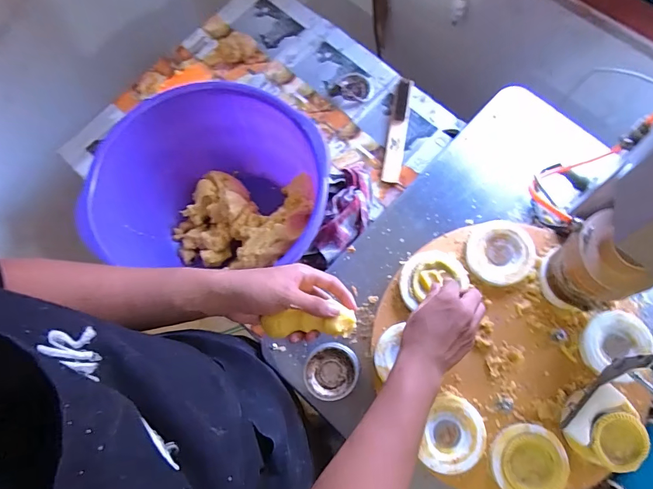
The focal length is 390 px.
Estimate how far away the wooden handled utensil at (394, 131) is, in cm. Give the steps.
Edge pixels: (405, 79), (388, 185)
Physical size ≈ 21.5 cm
Size in pixels = √((405 − 388)² + (185 − 79)²) = 107 px
Distance = focal length × physical size ÷ size in pixels = 390 × 21.5 ÷ 107 = 78.4 cm
